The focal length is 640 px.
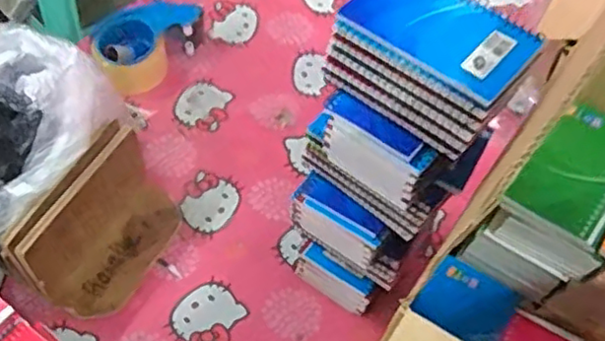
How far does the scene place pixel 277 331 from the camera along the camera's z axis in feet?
2.334

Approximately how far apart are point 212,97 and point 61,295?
347 mm

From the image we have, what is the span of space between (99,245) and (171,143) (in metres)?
0.173

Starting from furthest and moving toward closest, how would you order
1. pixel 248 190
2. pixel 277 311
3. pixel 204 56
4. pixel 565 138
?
pixel 204 56 → pixel 248 190 → pixel 277 311 → pixel 565 138

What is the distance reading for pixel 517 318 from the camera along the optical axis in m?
0.616

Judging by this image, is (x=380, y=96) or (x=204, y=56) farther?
(x=204, y=56)

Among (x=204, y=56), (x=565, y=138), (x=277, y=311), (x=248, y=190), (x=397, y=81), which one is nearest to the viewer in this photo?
(x=397, y=81)

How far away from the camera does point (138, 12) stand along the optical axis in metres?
0.885

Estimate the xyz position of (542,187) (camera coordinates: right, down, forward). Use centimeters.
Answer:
(19.9, 1.8, 57.2)

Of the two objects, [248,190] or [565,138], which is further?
[248,190]

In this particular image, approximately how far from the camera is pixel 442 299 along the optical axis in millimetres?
635

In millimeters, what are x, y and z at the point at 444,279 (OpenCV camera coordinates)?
(137, 108, 639)

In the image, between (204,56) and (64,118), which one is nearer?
(64,118)

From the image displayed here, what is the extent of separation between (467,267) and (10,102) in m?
0.528

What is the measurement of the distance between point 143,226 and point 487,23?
1.479 feet

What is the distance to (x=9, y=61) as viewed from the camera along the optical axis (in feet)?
2.282

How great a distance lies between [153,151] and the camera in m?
0.827

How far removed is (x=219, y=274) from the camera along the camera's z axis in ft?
2.445

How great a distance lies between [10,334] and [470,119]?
44.3 centimetres

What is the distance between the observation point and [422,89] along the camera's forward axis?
19.33 inches

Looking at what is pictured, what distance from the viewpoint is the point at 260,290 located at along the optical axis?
73.9cm

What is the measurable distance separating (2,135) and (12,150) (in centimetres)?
2.2

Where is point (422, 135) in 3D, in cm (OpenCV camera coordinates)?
(8.9, -2.4, 51.3)
